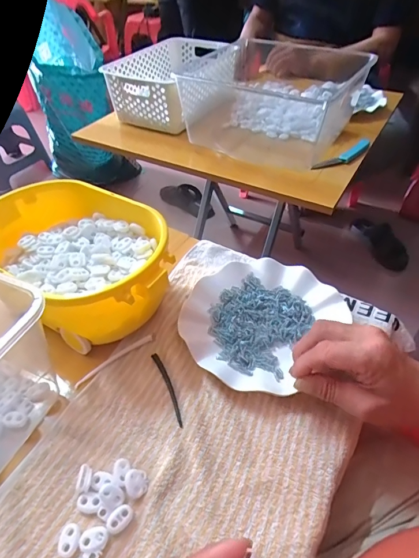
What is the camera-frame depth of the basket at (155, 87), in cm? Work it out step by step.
Opposite edges: (117, 117), (227, 44)
True size across the view ≈ 31.1 cm
Size in the image = sqrt((227 - 117)^2 + (117 - 44)^2) = 132 px
Focal length ≈ 370 px
Distance from the camera = focal length * true size / size in the image = 370 * 31.1 / 132 = 87.2 cm
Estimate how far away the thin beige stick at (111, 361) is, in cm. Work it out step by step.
Opposite edges: (74, 385), (152, 335)
True size across the view ≈ 10.1 cm
Size in the image = sqrt((152 - 74)^2 + (385 - 335)^2) = 93 px
Distance from the camera = focal length * true size / size in the image = 370 * 10.1 / 93 = 40.2 cm
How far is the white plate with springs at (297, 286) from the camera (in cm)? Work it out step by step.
Opposite edges: (181, 309), (295, 393)
True size across the view ≈ 16.5 cm
Size in the image = sqrt((295 - 181)^2 + (393 - 309)^2) = 142 px
Distance from the camera = focal length * true size / size in the image = 370 * 16.5 / 142 = 43.0 cm
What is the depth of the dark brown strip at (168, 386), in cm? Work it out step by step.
Opposite edges: (153, 353), (183, 427)
True size across the view ≈ 8.2 cm
Size in the image = sqrt((183 - 153)^2 + (427 - 353)^2) = 80 px
Distance from the camera = focal length * true size / size in the image = 370 * 8.2 / 80 = 37.9 cm
